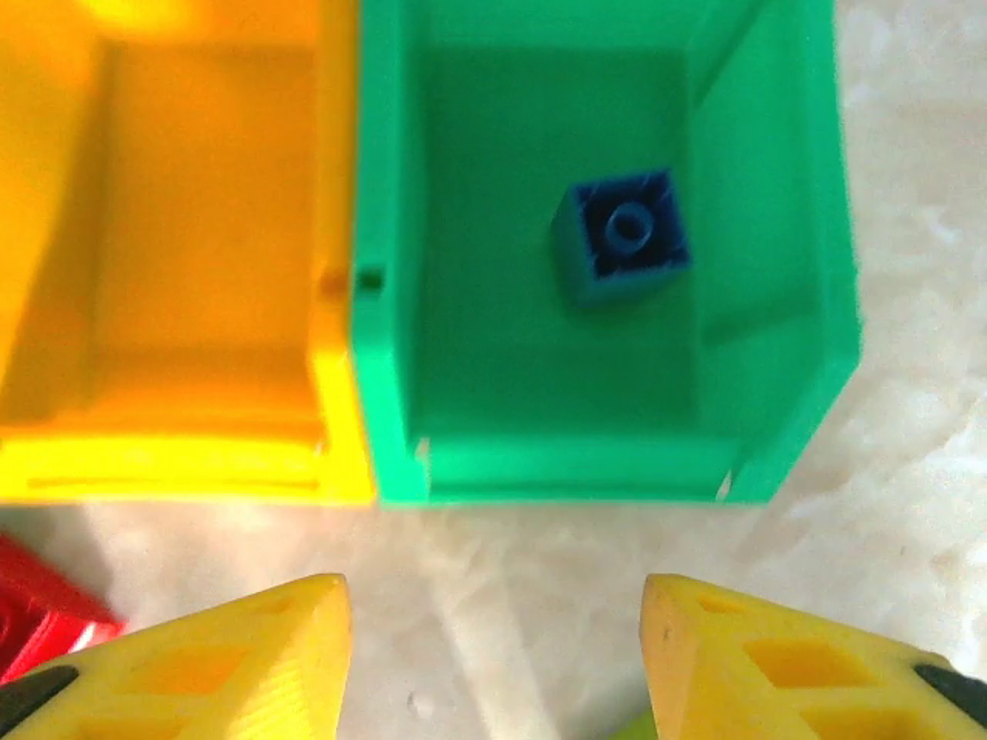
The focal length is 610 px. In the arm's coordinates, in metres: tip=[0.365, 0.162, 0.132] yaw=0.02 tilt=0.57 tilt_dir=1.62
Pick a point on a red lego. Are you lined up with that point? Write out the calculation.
Red lego: at (39, 609)
Where the gripper would land: (502, 517)
Error right in the image ≈ -0.148 m
Error up in the image ≈ -0.026 m
Image right, in the arm's axes = (cos(yaw), sin(yaw)) = (cos(0.02), sin(0.02)) = (1.000, 0.020)
Image up, in the arm's axes = (-sin(yaw), cos(yaw)) = (-0.020, 1.000)
Move = error right · image right + error up · image up = -0.148 · (1.000, 0.020) + (-0.026) · (-0.020, 1.000) = (-0.147, -0.029) m
Target = tip + move = (0.365, 0.162) + (-0.147, -0.029) = (0.218, 0.133) m
Length of the move = √((-0.147)² + (-0.029)²) = 0.150 m
Lined up (within 0.02 m)? 0.150 ≥ 0.02, so no
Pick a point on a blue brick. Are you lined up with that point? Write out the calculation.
Blue brick: at (622, 235)
Where the gripper would land: (502, 517)
Error right in the image ≈ 0.038 m
Error up in the image ≈ 0.089 m
Image right, in the arm's axes = (cos(yaw), sin(yaw)) = (cos(0.02), sin(0.02)) = (1.000, 0.020)
Image up, in the arm's axes = (-sin(yaw), cos(yaw)) = (-0.020, 1.000)
Move = error right · image right + error up · image up = 0.038 · (1.000, 0.020) + 0.089 · (-0.020, 1.000) = (0.036, 0.090) m
Target = tip + move = (0.365, 0.162) + (0.036, 0.090) = (0.401, 0.252) m
Length of the move = √(0.036² + 0.090²) = 0.097 m
Lined up (within 0.02 m)? 0.097 ≥ 0.02, so no
